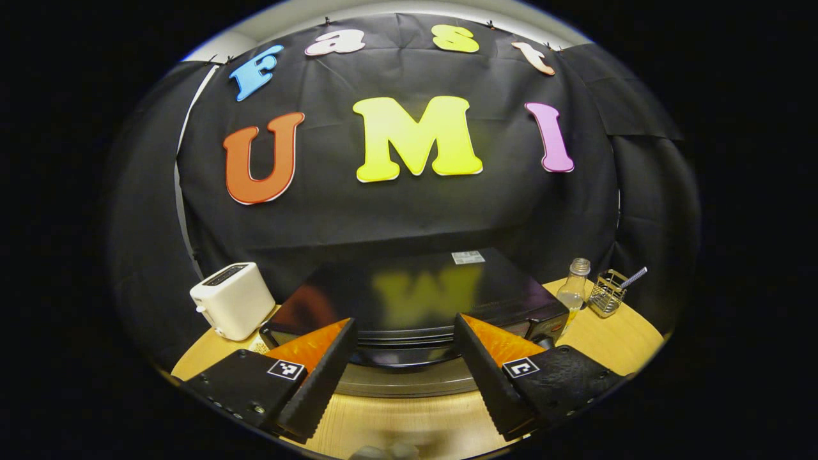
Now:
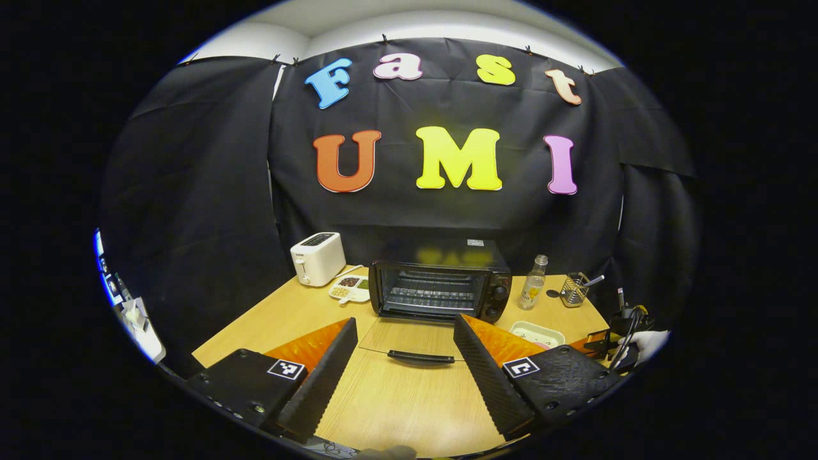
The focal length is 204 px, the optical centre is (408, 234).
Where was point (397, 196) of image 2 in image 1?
[332, 199]
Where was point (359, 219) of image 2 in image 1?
[283, 240]
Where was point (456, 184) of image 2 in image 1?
[417, 170]
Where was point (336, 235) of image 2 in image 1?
[250, 267]
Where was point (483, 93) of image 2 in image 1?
[442, 60]
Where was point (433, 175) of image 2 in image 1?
[381, 161]
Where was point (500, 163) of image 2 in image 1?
[475, 138]
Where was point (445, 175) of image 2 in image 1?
[399, 159]
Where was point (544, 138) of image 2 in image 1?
[526, 105]
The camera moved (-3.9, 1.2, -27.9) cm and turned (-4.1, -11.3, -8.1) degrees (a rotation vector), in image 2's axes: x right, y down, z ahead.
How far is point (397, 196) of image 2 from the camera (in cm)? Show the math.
Same point in image 1: (332, 199)
Lens distortion: too large to triangulate
Depth by eye ≈ 79.0 cm
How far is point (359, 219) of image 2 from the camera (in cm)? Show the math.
Same point in image 1: (283, 240)
Lens distortion: too large to triangulate
Depth by eye ≈ 82.6 cm
